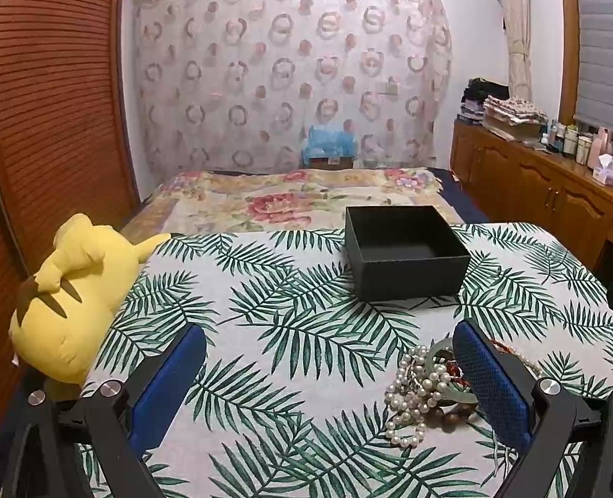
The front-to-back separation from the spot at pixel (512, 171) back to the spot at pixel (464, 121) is 47.3 centimetres.
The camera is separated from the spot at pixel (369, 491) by 16.7 centimetres.
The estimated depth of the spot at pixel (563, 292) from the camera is 31.4 centimetres.
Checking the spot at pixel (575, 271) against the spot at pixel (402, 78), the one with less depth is the spot at pixel (575, 271).
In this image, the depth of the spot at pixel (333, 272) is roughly 38.6 centimetres.
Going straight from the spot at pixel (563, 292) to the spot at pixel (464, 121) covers 208.5 centimetres.
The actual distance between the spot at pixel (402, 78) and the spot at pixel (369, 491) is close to 228.1 centimetres.
